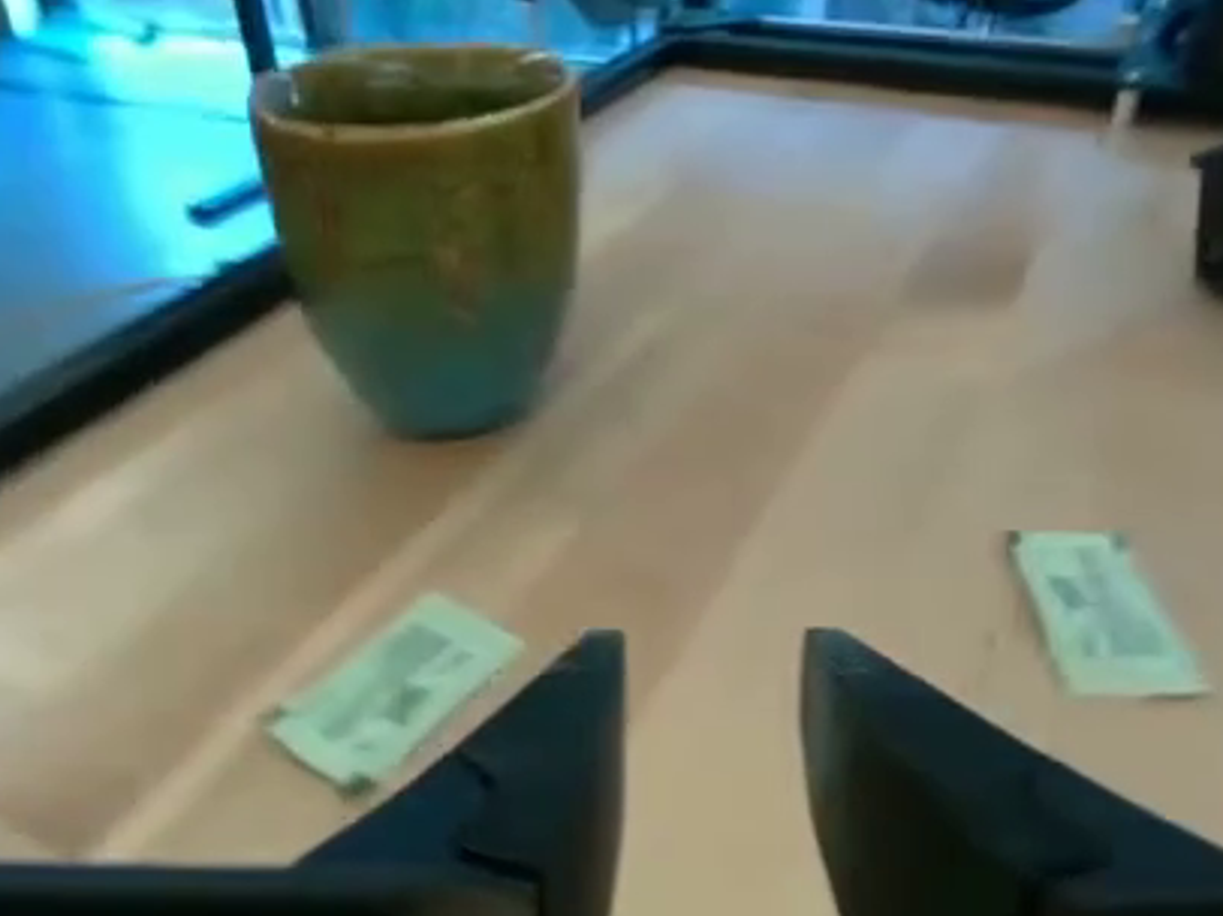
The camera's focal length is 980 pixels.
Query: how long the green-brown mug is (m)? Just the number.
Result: 0.134
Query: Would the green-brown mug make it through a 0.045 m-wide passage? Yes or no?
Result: no
